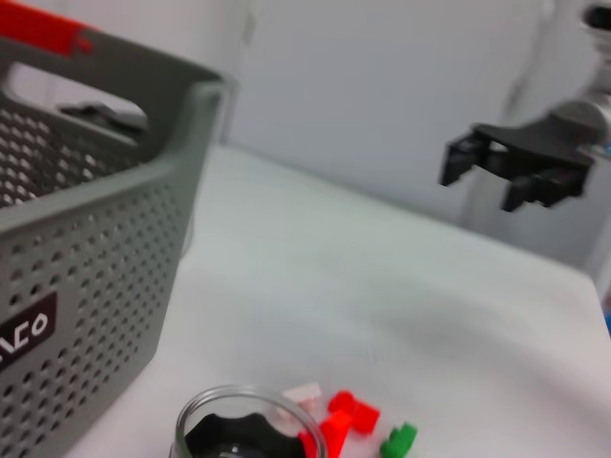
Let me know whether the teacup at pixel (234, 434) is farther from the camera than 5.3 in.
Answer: yep
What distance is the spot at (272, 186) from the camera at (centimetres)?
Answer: Estimated at 81.0 cm.
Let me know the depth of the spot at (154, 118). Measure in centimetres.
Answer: About 37.1 cm.
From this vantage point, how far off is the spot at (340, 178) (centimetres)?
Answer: 91.5 cm.
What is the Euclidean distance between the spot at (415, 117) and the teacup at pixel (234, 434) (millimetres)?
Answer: The distance is about 640 mm.
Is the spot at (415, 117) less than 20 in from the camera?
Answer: nope
